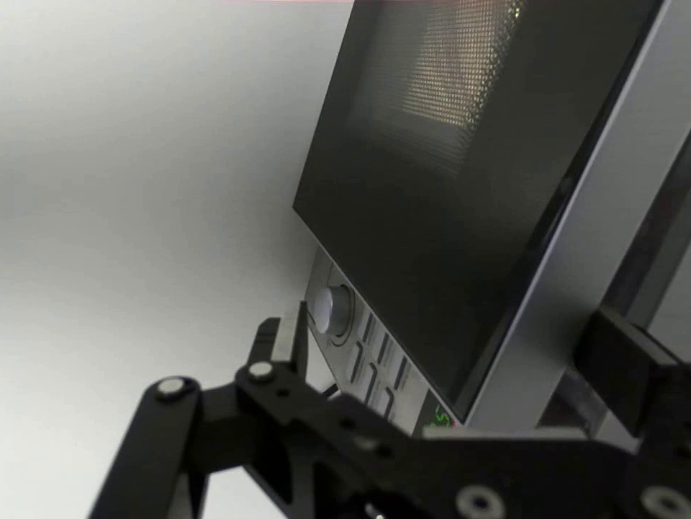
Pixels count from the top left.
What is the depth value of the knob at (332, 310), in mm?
300mm
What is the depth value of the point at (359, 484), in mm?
79mm
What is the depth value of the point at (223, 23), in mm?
312mm
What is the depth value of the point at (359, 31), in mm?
311mm
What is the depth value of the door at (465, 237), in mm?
171mm
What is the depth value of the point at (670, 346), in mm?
159mm
